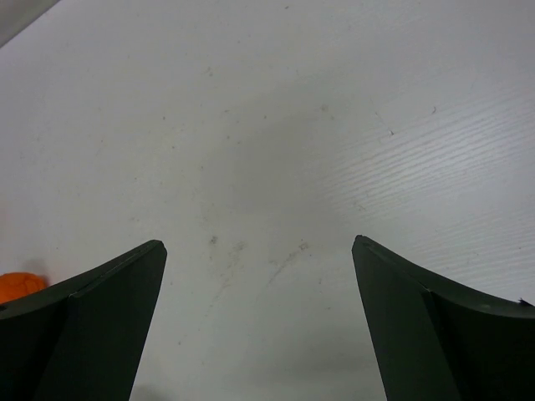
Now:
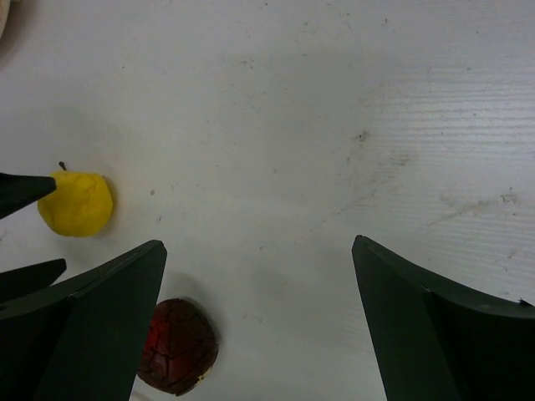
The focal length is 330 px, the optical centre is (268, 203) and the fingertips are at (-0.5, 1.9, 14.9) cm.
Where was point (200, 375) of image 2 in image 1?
out of view
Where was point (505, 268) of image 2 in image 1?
[320, 291]
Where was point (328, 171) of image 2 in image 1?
[202, 270]
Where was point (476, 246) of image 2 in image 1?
[300, 284]
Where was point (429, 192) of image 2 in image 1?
[262, 260]
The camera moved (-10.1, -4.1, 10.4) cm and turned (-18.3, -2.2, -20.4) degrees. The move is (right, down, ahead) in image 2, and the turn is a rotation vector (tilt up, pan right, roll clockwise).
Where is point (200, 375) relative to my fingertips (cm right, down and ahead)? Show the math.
Same point in image 1: out of view, so can't triangulate
Depth by eye: about 25.1 cm
Right of the camera: about -5.3 cm
Down from the camera: about 13.2 cm
From the fingertips = (right, down, depth) - fingertips = (-5.3, 13.2, 25.1) - (-0.5, 1.9, 14.9) = (-4.8, 11.3, 10.2) cm
Is that point where the fingertips would close? no
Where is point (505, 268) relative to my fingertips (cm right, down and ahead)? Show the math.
Same point in image 1: (320, 291)
Lens distortion: small
Corrected for the turn = (320, 291) rotated by (18.3, 2.2, 20.4) degrees = (316, 200)
Parallax in x = 316 - 505 = -189 px
Pixels from centre = 316 - 268 = 48 px
Depth = (focal length * move right - pixels from centre * move ahead) / parallax = (330 * (-10.1) - 48 * 10.4) / (-189) = (-3333 - 499.2) / (-189) = -3832.2 / (-189) = 20.3 cm
Right of the camera: about 14.8 cm
Down from the camera: about 4.1 cm
From the fingertips = (right, down, depth) - fingertips = (14.8, 4.1, 20.3) - (-0.5, 1.9, 14.9) = (15.3, 2.2, 5.4) cm
Is that point where the fingertips would close? no
